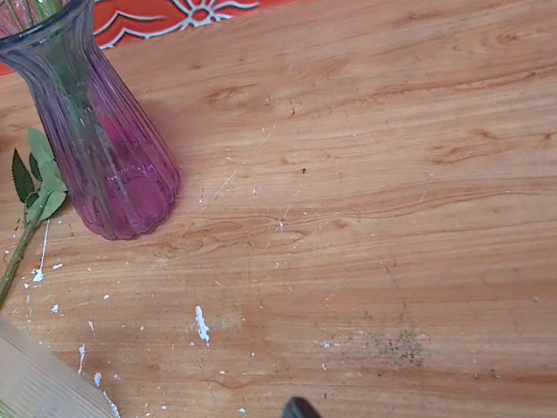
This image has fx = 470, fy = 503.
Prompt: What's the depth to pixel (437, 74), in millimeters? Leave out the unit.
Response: 499

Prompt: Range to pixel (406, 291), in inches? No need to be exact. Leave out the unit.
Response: 15

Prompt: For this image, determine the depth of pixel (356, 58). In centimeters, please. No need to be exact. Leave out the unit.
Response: 53

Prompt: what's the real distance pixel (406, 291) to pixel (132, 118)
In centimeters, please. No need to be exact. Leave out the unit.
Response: 24

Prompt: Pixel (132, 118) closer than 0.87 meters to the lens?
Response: Yes

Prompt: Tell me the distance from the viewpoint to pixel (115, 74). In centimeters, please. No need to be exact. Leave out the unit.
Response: 35

